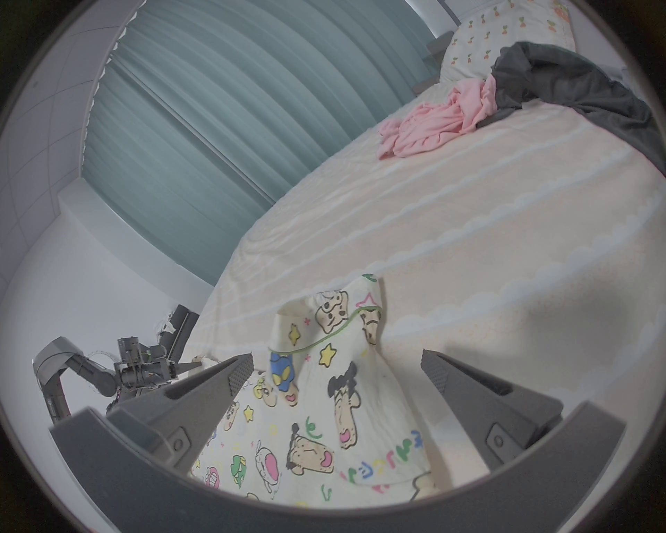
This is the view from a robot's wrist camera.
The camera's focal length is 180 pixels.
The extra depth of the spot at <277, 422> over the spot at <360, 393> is 1.6 inches.
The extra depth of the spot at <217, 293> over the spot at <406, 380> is 26.9 inches.
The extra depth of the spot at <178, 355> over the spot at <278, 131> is 17.9 inches.
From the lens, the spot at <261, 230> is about 34.6 inches away.
